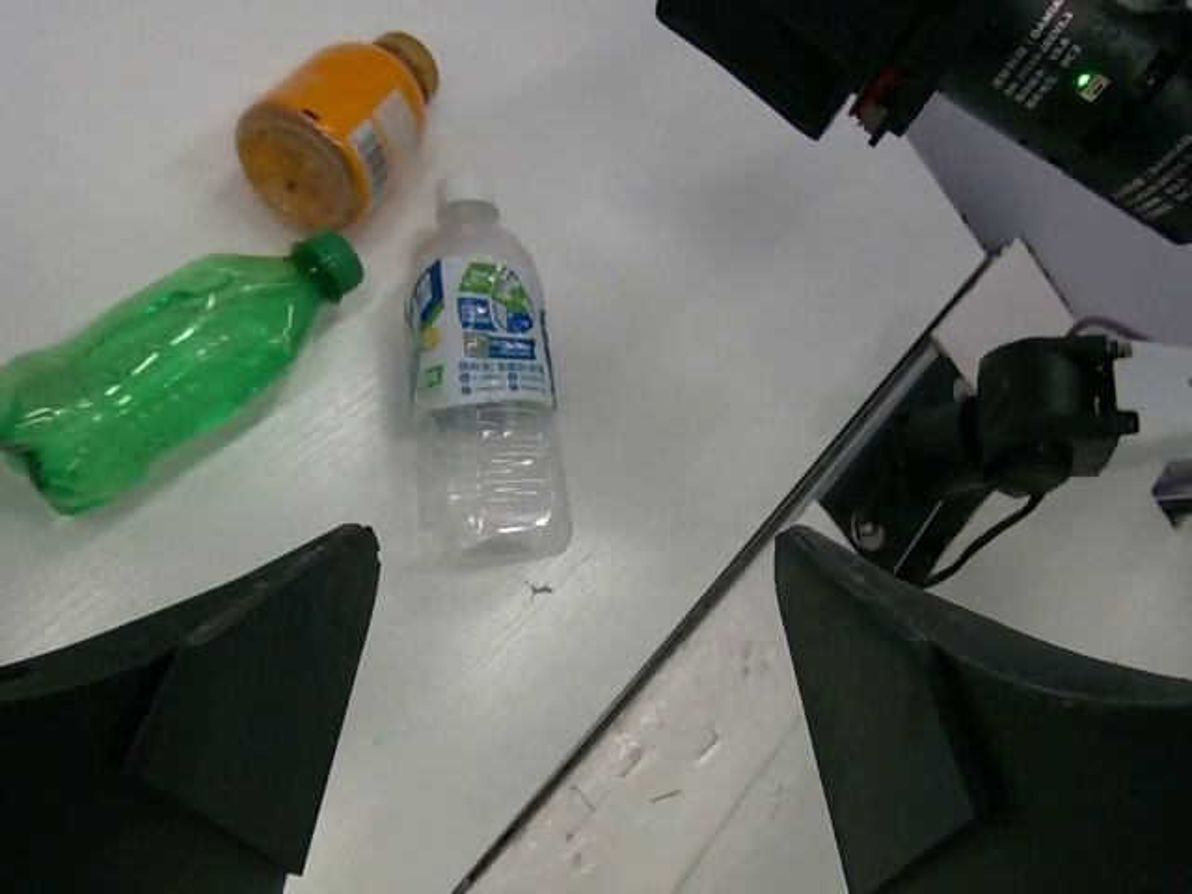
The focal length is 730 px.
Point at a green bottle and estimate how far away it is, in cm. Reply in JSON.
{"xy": [94, 405], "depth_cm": 26.5}
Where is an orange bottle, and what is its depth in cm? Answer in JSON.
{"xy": [325, 140], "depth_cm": 30.8}
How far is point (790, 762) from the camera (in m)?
0.430
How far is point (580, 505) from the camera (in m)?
0.404
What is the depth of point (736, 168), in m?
0.525
